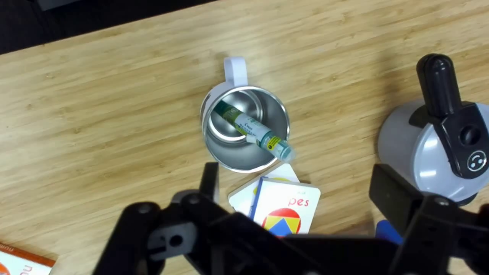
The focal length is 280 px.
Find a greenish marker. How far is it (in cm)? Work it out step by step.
Position in the image: (252, 127)
Edge pixels: (247, 141), (259, 122)
Apparent size = √((259 − 247)² + (141 − 122)²) = 22 px
Physical size ≈ 2.4 cm
Depth = focal length × physical size / apparent size = 280 × 2.4 / 22 = 30.5 cm
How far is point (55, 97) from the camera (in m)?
0.33
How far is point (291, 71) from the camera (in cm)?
36.9
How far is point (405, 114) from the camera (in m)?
0.38
